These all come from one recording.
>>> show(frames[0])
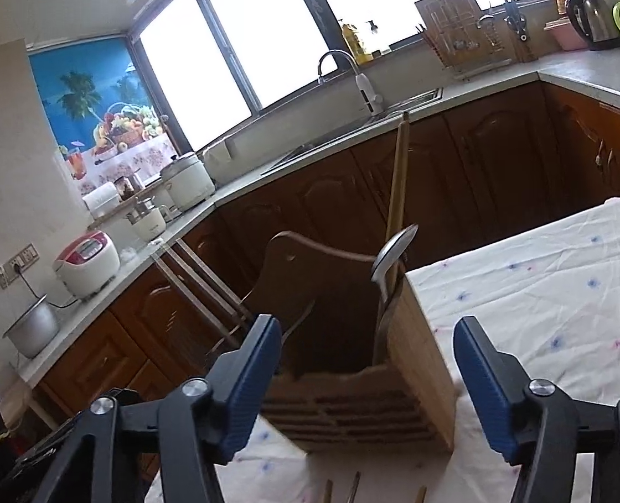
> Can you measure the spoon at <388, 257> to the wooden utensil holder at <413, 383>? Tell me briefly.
Just about 7.6 centimeters.
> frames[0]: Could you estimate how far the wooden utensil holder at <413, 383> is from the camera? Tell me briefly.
About 17.9 centimeters from the camera.
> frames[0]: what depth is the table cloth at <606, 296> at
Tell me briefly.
Looks like 22.3 centimeters.
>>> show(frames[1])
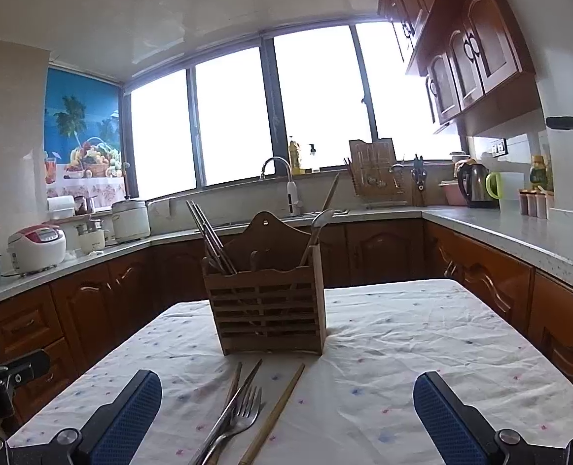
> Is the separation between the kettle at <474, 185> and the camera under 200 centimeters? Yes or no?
Yes.
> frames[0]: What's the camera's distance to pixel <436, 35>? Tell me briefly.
Roughly 114.7 centimeters from the viewpoint.
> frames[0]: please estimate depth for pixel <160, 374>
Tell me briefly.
Around 110.4 centimeters.
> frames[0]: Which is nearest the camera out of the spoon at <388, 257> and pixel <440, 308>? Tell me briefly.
The spoon at <388, 257> is nearer.
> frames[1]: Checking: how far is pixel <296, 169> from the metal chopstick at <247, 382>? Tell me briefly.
~172.2 centimeters
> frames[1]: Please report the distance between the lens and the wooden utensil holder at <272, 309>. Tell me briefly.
Its depth is about 37.0 centimeters.
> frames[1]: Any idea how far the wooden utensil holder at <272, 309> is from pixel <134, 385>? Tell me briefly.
29.2 centimeters or so.
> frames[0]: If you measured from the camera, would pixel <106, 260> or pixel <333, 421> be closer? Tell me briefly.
The closer one is pixel <333, 421>.
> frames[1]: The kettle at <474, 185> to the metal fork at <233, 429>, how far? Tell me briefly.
I get 149.7 centimeters.
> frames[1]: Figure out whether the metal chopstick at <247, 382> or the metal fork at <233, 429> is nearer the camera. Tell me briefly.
Closer: the metal fork
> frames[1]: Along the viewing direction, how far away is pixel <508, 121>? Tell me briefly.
Somewhere near 117.8 centimeters.
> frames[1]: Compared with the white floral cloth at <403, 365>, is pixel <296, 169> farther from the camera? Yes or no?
Yes.
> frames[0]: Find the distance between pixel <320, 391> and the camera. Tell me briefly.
20.7 centimeters, roughly.
